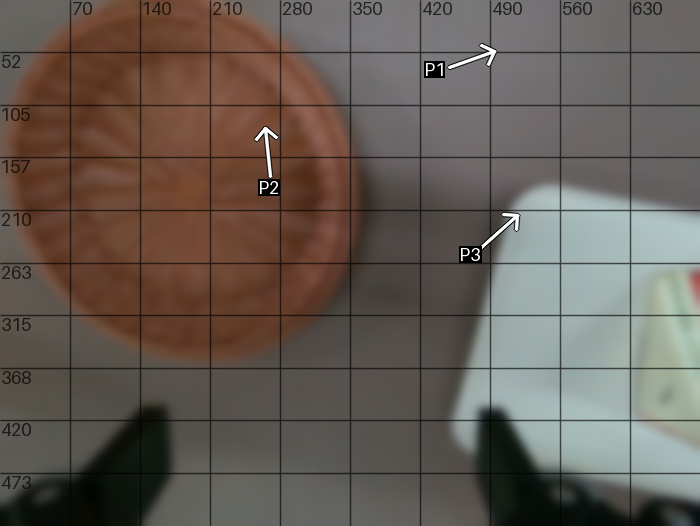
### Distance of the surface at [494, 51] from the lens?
~40.4 centimetres

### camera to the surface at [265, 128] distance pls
~43.3 centimetres

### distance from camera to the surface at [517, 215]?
~43.7 centimetres

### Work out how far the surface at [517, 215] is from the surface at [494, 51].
~13.3 centimetres

